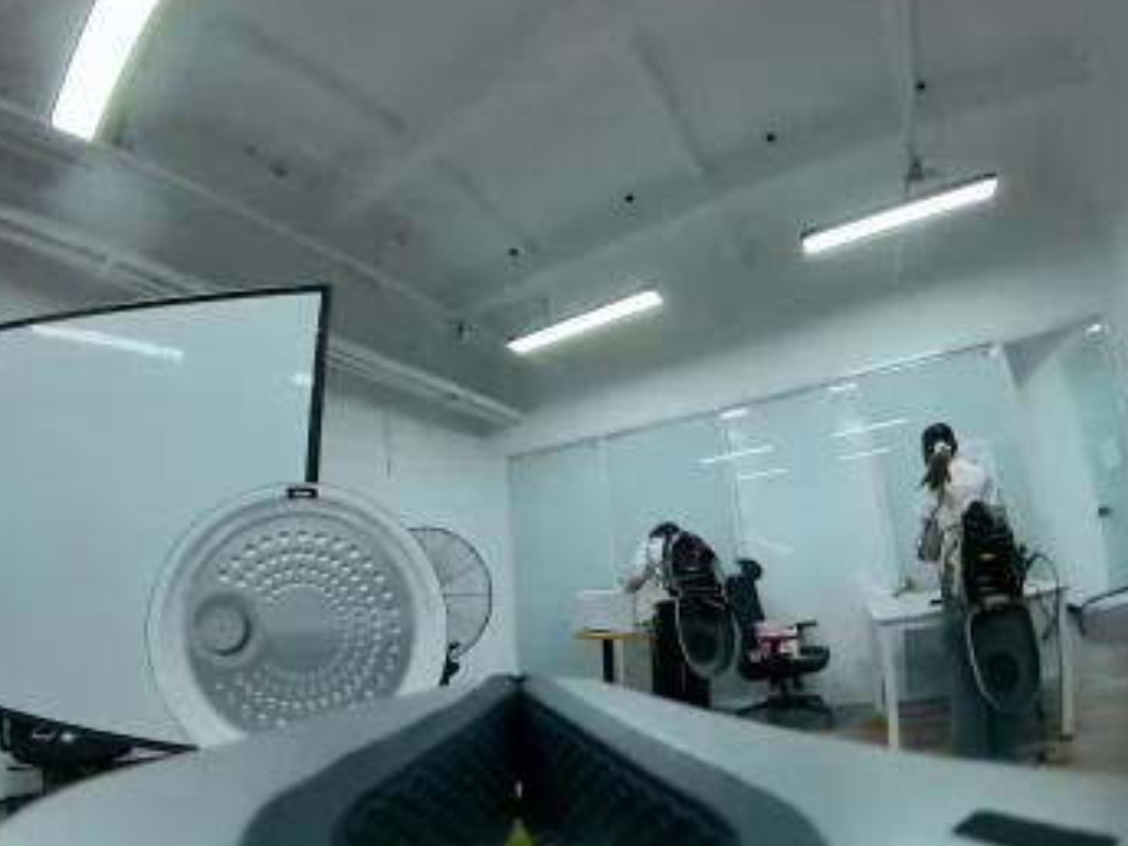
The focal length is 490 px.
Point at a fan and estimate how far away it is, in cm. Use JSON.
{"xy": [463, 578], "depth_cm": 274.1}
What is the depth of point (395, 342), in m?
4.208
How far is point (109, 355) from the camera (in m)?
0.873
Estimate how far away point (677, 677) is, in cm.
256.5
